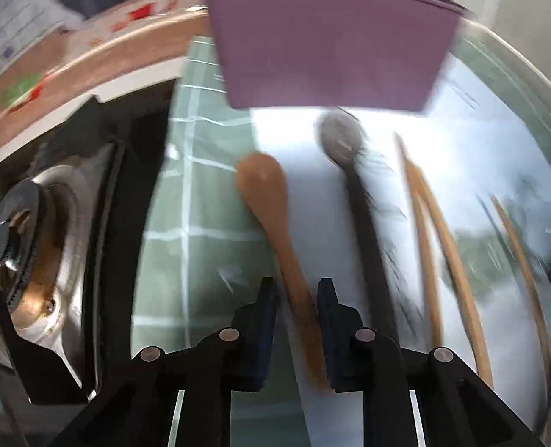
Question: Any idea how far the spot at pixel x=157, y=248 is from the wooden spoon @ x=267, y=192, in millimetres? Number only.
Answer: 70

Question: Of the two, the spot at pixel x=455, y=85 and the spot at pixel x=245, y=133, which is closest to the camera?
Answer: spot at pixel x=245, y=133

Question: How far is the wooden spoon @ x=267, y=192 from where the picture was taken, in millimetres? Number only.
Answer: 152

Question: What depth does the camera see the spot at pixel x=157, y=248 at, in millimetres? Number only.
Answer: 128

